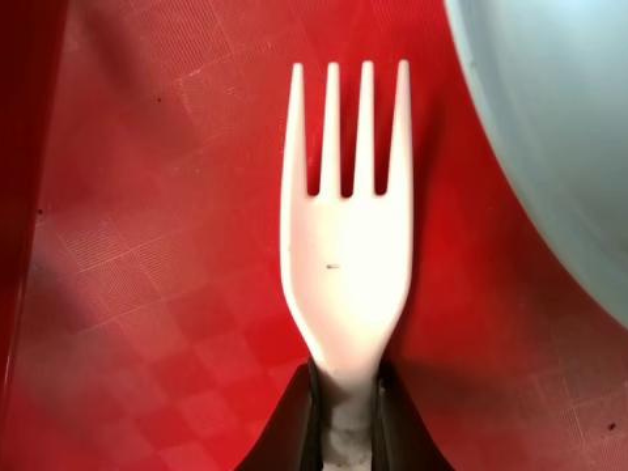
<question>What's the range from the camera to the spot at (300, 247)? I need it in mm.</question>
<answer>About 81 millimeters</answer>
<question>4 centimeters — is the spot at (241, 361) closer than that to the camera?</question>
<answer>No</answer>
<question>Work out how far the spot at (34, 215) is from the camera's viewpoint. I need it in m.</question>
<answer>About 0.091 meters</answer>
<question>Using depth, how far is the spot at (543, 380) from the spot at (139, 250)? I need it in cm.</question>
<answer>About 9.5 centimeters</answer>
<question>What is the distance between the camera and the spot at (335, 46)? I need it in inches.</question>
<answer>About 2.9 inches</answer>
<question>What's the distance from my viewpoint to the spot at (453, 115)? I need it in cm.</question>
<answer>About 7.6 centimeters</answer>
